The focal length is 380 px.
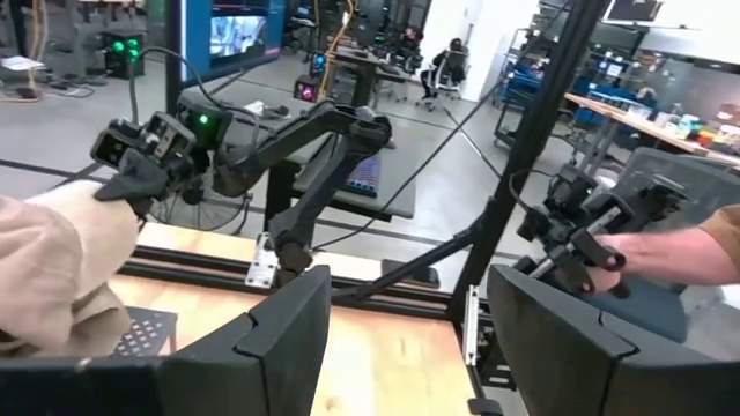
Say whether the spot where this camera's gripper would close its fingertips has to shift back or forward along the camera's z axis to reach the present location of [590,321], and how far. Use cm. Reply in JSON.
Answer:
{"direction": "back", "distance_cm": 4.0}

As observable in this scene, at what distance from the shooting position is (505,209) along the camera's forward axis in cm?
69.6

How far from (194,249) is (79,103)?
11.081 feet

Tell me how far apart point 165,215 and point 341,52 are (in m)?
2.265

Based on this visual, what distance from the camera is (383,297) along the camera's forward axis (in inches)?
32.10

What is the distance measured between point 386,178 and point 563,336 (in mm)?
1200

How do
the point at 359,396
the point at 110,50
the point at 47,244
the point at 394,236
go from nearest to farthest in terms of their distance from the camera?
the point at 47,244 < the point at 359,396 < the point at 394,236 < the point at 110,50

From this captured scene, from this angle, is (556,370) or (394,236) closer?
(556,370)

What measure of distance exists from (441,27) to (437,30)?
0.062 meters

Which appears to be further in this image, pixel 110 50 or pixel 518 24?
pixel 518 24

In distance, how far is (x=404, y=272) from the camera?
795mm

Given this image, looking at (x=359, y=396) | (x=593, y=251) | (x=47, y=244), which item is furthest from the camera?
(x=359, y=396)

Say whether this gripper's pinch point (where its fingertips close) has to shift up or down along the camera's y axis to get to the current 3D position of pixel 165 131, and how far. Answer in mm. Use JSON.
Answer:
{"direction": "up", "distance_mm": 119}

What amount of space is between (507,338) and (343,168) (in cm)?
59.7

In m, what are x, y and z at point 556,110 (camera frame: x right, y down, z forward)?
(0.298, -0.164, 0.603)

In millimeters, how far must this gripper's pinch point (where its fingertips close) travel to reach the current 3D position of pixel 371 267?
818

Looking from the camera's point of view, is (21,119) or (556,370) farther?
(21,119)

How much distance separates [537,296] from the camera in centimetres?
8.2

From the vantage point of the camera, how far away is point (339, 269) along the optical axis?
88.1cm

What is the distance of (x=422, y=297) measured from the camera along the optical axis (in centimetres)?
84.2

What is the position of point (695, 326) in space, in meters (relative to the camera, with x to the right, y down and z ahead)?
(1.432, 0.509, 1.643)

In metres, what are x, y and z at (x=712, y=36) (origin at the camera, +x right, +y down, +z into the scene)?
(3.991, -2.060, 4.359)

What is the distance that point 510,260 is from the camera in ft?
9.107

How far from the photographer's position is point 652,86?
15.025 feet

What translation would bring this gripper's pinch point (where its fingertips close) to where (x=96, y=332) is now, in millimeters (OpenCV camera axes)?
(-280, 99, 252)

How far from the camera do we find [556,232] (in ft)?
1.707

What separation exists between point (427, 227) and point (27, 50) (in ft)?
12.574
